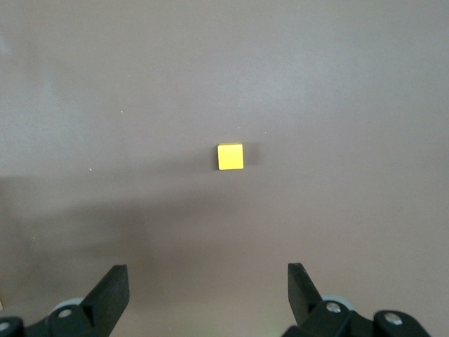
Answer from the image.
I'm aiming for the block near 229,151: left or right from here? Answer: right
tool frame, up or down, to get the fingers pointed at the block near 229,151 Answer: up
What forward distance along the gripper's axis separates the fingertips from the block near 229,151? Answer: roughly 39.0 centimetres
